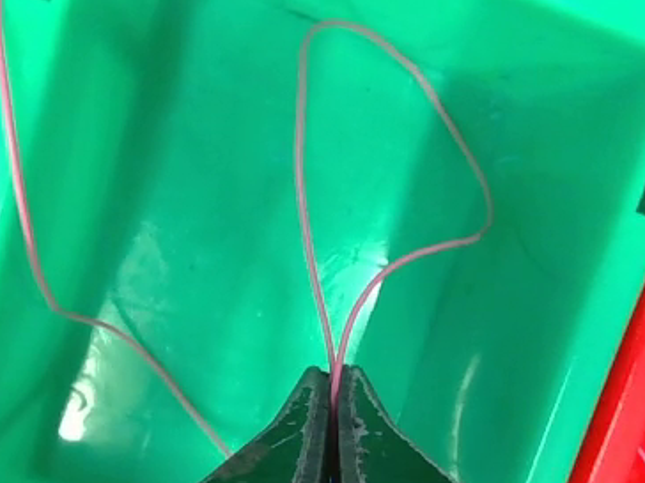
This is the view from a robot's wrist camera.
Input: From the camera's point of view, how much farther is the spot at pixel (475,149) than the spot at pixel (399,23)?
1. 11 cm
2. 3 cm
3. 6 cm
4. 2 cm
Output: 2
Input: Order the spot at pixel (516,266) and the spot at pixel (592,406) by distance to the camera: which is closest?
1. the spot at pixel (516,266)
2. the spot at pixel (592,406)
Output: 2
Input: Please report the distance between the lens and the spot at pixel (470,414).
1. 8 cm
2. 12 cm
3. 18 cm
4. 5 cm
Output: 3
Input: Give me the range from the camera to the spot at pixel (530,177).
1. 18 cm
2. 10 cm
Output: 1
